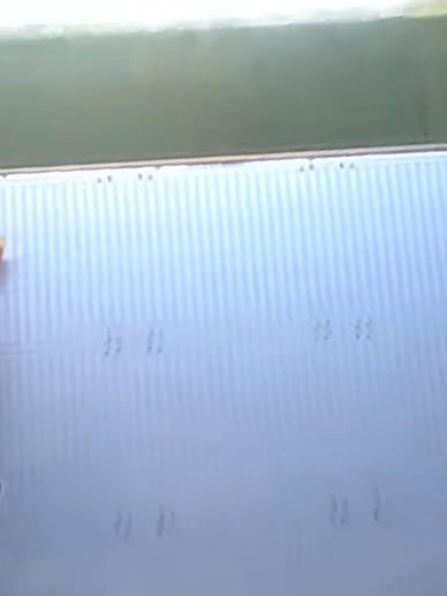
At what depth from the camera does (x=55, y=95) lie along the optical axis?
52.7 centimetres

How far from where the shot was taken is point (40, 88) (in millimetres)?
525

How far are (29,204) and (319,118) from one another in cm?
20.2

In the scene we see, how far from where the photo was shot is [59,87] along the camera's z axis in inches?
20.72

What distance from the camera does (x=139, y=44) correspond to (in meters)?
0.53

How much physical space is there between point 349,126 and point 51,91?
203mm

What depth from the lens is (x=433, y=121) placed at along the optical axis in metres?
0.53

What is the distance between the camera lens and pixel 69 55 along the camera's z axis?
1.711 ft

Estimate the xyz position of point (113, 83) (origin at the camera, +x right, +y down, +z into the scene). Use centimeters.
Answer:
(-7.5, -14.5, 52.7)

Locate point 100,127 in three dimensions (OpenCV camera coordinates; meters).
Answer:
(-0.084, -0.117, 0.533)

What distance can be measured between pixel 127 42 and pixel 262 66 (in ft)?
0.30

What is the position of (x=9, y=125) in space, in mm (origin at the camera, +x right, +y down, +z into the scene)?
(-146, -118, 530)

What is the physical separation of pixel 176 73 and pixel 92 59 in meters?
0.06

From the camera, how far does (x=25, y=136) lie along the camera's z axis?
1.746 ft

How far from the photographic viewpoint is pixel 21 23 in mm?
520

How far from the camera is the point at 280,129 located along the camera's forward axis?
0.54m
